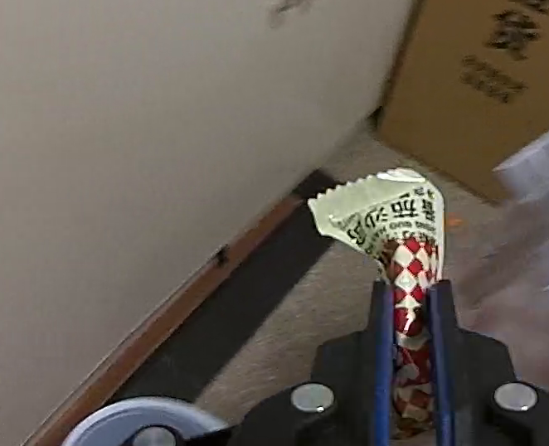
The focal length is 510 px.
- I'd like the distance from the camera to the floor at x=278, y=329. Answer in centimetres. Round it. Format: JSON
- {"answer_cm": 95}
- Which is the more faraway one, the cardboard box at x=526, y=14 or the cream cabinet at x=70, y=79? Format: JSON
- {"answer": "cardboard box"}
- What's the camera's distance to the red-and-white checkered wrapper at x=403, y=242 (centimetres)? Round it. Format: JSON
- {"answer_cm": 13}
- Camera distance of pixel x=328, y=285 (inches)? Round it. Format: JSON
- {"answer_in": 40}
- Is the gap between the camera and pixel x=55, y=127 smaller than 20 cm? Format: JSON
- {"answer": false}
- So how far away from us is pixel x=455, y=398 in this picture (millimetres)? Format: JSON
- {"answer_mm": 80}
